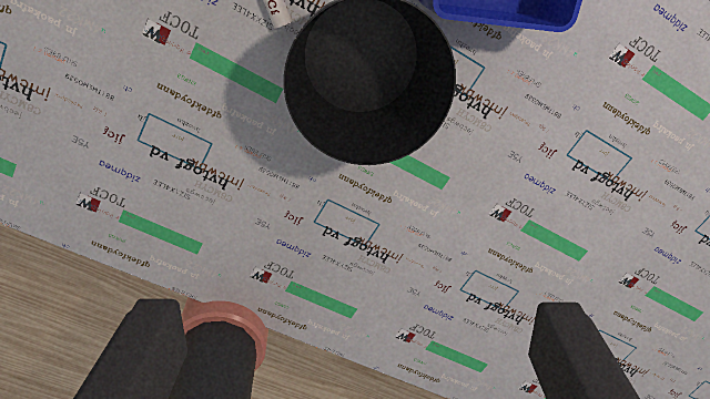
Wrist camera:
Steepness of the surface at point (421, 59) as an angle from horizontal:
79 deg
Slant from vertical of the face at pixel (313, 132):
4 deg
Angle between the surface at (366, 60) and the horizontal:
0 deg
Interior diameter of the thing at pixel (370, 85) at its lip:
4 inches
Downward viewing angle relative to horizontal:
63 deg
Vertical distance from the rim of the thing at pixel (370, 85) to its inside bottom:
3 inches
